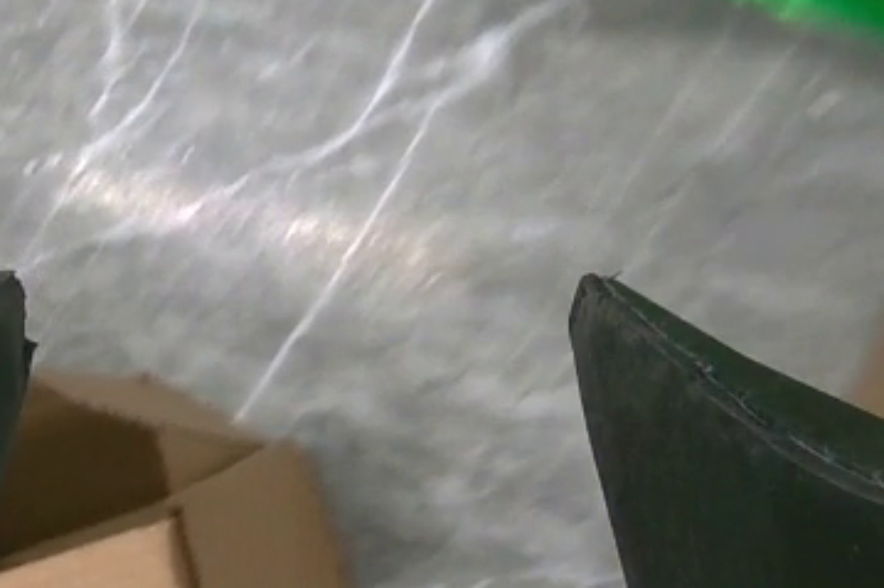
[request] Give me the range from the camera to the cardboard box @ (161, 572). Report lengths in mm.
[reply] 215 millimeters
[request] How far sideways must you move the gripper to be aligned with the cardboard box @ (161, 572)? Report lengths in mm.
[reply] 32 millimeters to the left
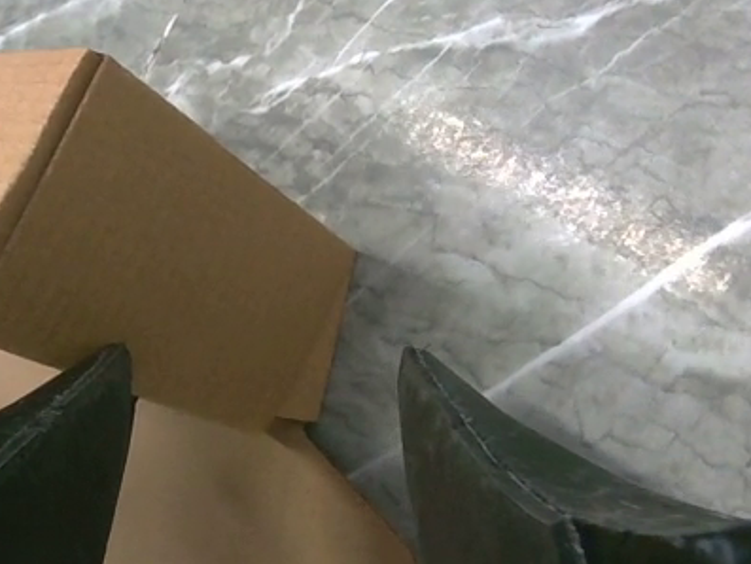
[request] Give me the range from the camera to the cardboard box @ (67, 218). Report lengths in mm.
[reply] 131 millimeters
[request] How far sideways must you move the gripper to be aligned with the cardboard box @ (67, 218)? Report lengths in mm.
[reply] 34 millimeters to the left
